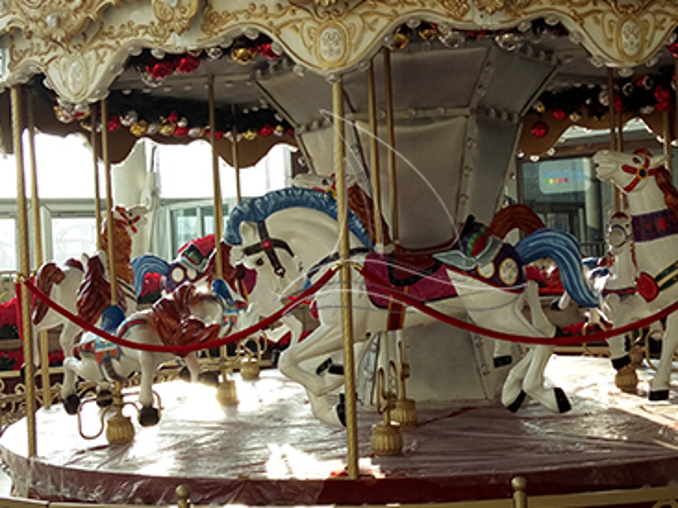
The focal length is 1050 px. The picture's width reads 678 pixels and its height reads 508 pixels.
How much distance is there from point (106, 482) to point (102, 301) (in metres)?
2.21

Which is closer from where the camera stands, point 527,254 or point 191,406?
point 527,254

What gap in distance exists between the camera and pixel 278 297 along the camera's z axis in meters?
6.80

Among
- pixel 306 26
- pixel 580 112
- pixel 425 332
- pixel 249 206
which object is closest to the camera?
pixel 306 26

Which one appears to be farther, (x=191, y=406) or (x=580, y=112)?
(x=580, y=112)

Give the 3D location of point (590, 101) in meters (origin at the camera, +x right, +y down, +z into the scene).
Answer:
(2.27, -1.38, 9.36)

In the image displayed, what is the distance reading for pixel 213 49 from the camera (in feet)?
19.2

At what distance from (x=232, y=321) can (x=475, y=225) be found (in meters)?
2.33

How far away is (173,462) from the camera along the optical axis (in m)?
5.83

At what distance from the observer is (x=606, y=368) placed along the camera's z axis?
8.78 meters

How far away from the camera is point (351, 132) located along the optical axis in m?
7.25

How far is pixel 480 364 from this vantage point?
7224 millimetres

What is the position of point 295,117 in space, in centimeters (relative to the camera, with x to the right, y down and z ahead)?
(-32, -100, 771)

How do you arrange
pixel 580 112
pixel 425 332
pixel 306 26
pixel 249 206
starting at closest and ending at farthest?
pixel 306 26
pixel 249 206
pixel 425 332
pixel 580 112

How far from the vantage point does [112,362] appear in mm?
6842

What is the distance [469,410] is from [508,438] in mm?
1005

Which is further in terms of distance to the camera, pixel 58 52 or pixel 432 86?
pixel 432 86

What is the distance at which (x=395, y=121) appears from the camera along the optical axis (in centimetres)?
710

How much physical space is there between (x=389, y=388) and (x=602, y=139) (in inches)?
581

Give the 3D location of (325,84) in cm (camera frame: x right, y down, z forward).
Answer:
(-10, -117, 720)

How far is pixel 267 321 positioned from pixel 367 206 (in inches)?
61.6

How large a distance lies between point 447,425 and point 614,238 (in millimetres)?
2162

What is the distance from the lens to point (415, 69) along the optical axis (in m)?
6.88
